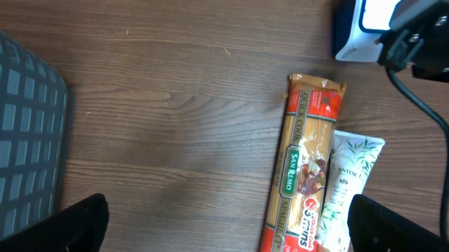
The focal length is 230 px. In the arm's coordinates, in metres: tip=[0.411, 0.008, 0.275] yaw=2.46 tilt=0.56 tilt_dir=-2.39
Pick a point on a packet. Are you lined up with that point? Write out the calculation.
Packet: at (316, 94)
Going straight down, the gripper lands at: (209, 164)
Gap right in the image ≈ 0.166 m
Gap up in the image ≈ 0.113 m
Image right, in the arm's axes = (cos(yaw), sin(yaw)) = (cos(2.46), sin(2.46)) = (-0.777, 0.630)
Image up, in the arm's axes = (-sin(yaw), cos(yaw)) = (-0.630, -0.777)
Move = gap right × image right + gap up × image up = 0.166 × (-0.777, 0.630) + 0.113 × (-0.630, -0.777) = (-0.200, 0.017) m
Target = tip + move = (0.411, 0.008) + (-0.200, 0.017) = (0.211, 0.025) m
Length of the move = √((-0.200)² + 0.017²) = 0.201 m
Lined up (within 0.02 m)? 0.201 ≥ 0.02, so no
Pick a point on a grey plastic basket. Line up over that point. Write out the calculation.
Grey plastic basket: at (35, 94)
Going straight down, the gripper lands at: (209, 164)
Gap right in the image ≈ -0.213 m
Gap up in the image ≈ 0.088 m
Image right, in the arm's axes = (cos(yaw), sin(yaw)) = (cos(2.46), sin(2.46)) = (-0.777, 0.630)
Image up, in the arm's axes = (-sin(yaw), cos(yaw)) = (-0.630, -0.777)
Move = gap right × image right + gap up × image up = -0.213 × (-0.777, 0.630) + 0.088 × (-0.630, -0.777) = (0.110, -0.203) m
Target = tip + move = (0.411, 0.008) + (0.110, -0.203) = (0.521, -0.195) m
Length of the move = √(0.110² + (-0.203)²) = 0.231 m
Lined up already (within 0.02 m)? 0.231 ≥ 0.02, so no
